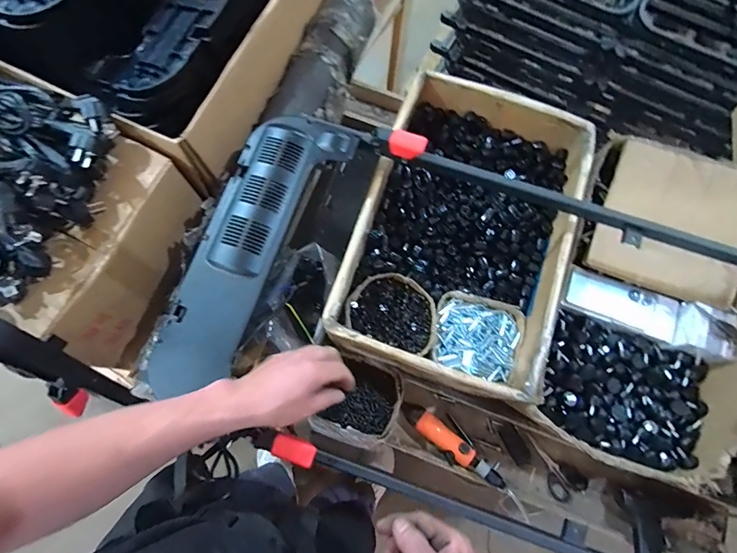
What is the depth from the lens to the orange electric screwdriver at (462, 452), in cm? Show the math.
Opposite edges: (409, 408), (504, 489)
Physical span across the view ≈ 23.1 cm
Span in pixels = √((504 − 409)² + (489 − 408)²) = 125 px
Focal length ≈ 400 px
Distance = focal length × physical span ÷ span in pixels = 400 × 23.1 ÷ 125 = 73.9 cm
